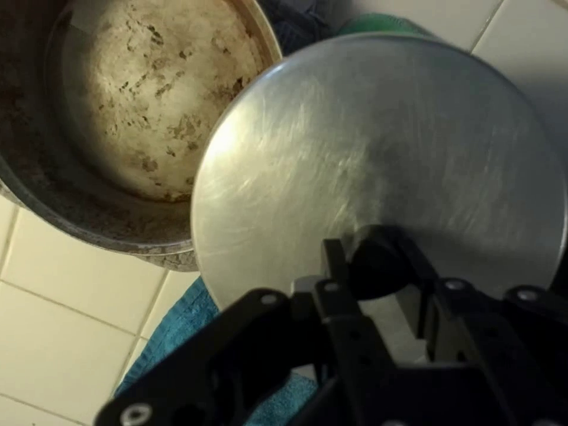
distance between the spot at <166, 150> and the black knob seen at <381, 273> (inches): 7.2
Euclidean distance the spot at <497, 347> to the spot at <525, 167> (inches): 3.4
the black knob seen at <381, 273> depth (from camera) (inches): 5.7
estimated depth of the spot at <332, 48> (inches): 5.8
